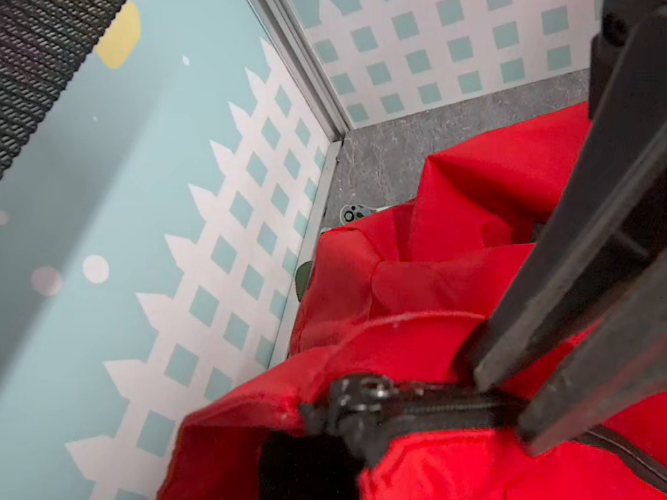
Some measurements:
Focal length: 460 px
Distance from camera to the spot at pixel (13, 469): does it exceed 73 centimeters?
no
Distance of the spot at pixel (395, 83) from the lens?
68.7 centimeters
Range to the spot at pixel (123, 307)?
40.8 centimeters
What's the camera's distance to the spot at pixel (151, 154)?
45.9 centimeters
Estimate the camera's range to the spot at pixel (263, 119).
61.4 centimeters
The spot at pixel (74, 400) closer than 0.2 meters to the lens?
no
